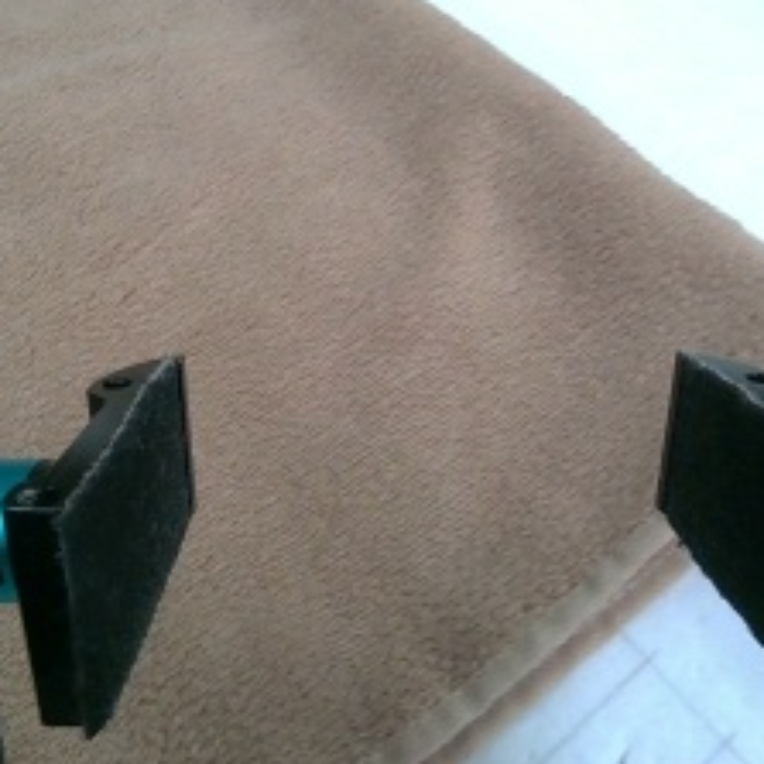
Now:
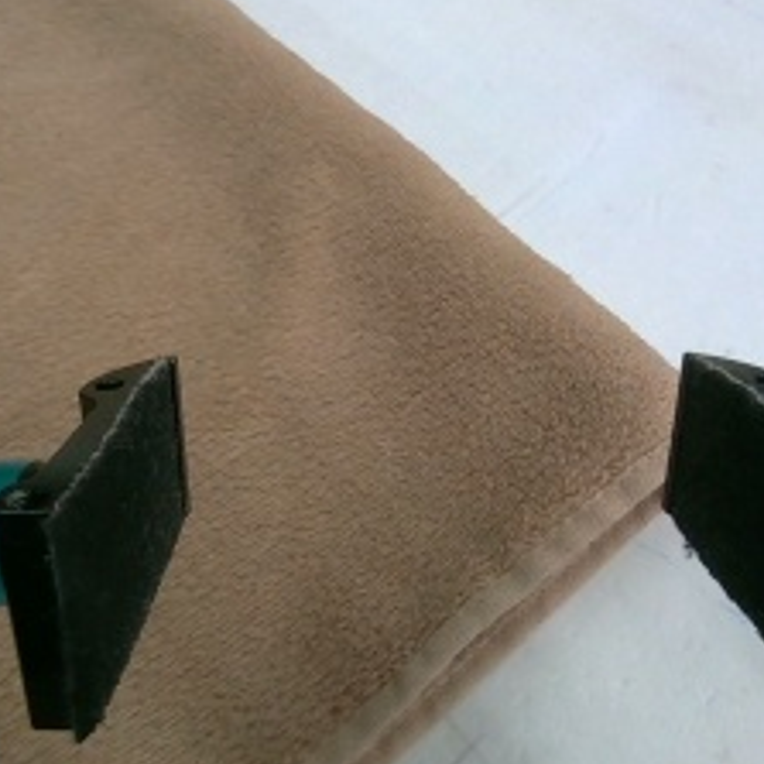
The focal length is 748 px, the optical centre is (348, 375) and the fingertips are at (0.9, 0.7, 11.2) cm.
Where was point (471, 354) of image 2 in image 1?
[643, 289]
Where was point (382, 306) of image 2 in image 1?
[547, 246]
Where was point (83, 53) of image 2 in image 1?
[240, 16]
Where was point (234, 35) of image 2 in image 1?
out of view
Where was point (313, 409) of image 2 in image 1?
[484, 338]
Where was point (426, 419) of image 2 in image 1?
[599, 349]
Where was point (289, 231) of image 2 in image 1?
[452, 176]
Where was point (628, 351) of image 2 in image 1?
out of view
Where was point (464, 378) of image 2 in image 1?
[636, 311]
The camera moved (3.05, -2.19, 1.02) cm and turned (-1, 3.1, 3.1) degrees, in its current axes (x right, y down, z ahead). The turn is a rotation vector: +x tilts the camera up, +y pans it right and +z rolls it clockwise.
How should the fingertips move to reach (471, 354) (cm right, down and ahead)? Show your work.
In image 1: (643, 289)
Lens distortion: small
Corrected for the turn = (643, 289) rotated by (1, -3.1, -3.1) degrees = (593, 263)
Disparity in x = 593 - 471 = 122 px
Pixels from centre = 593 - 348 = 245 px
Depth = (focal length * move right - pixels from centre * move ahead) / disparity = (748 * 3.05 - 245 * 1.02) / 122 = (2281.4 - 249.9) / 122 = 2031.5 / 122 = 16.7 cm
Right of the camera = (x - centre x) * depth / focal length = (471 - 348) * 16.7 / 748 = 2.7 cm
Down from the camera = (y - centre y) * depth / focal length = (354 - 375) * 16.7 / 748 = -0.5 cm
Offset = (right, down, depth) - fingertips = (2.7, -0.5, 16.7) - (0.9, 0.7, 11.2) = (1.8, -1.2, 5.5) cm
Would the fingertips close on that exact spot? no
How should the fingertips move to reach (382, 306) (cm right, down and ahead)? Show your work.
In image 1: (547, 246)
Lens distortion: small
Corrected for the turn = (547, 246) rotated by (1, -3.1, -3.1) degrees = (497, 225)
Disparity in x = 497 - 382 = 115 px
Pixels from centre = 497 - 348 = 149 px
Depth = (focal length * move right - pixels from centre * move ahead) / disparity = (748 * 3.05 - 149 * 1.02) / 115 = (2281.4 - 151.98) / 115 = 2129.42 / 115 = 18.5 cm
Right of the camera = (x - centre x) * depth / focal length = (382 - 348) * 18.5 / 748 = 0.8 cm
Down from the camera = (y - centre y) * depth / focal length = (306 - 375) * 18.5 / 748 = -1.7 cm
Offset = (right, down, depth) - fingertips = (0.8, -1.7, 18.5) - (0.9, 0.7, 11.2) = (-0.1, -2.4, 7.3) cm
Would the fingertips close on that exact spot? no
